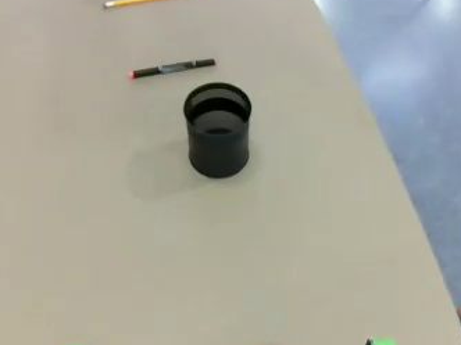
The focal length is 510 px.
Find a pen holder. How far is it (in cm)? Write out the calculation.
Pixel: (215, 107)
Edges: (217, 83), (217, 178)
Size in the image = 178 - 83 = 95 px
True size ≈ 12.2 cm
Distance from the camera = focal length × true size / size in the image = 510 × 12.2 / 95 = 65.5 cm
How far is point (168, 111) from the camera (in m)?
0.72
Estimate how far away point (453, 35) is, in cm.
212.7
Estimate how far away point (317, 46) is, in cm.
77.6
